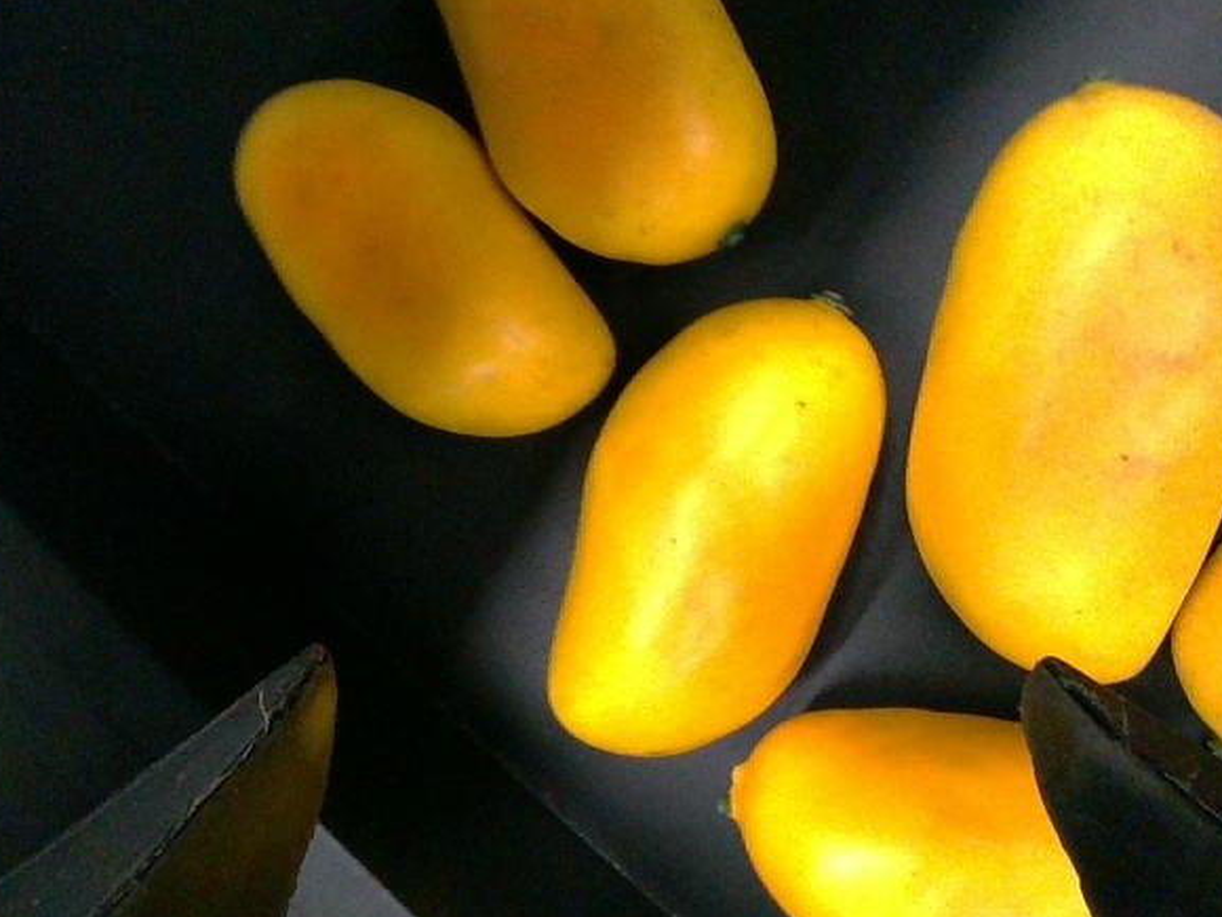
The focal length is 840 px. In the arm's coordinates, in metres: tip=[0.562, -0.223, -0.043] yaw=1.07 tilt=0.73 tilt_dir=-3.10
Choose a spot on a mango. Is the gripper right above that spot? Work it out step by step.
Mango: pixel (719, 523)
Spot straight below the gripper: (846, 623)
Offset right in the picture ≈ -0.018 m
Offset up in the picture ≈ 0.023 m
Picture right, in the arm's axes = (cos(yaw), sin(yaw)) = (cos(1.07), sin(1.07)) = (0.480, 0.877)
Picture up, in the arm's axes = (-sin(yaw), cos(yaw)) = (-0.877, 0.480)
Move = offset right × picture right + offset up × picture up = -0.018 × (0.480, 0.877) + 0.023 × (-0.877, 0.480) = (-0.029, -0.005) m
Target = tip + move = (0.562, -0.223) + (-0.029, -0.005) = (0.533, -0.228) m
Distance to move = √((-0.029)² + (-0.005)²) = 0.029 m
Lined up (within 0.02 m)? 0.029 ≥ 0.02, so no
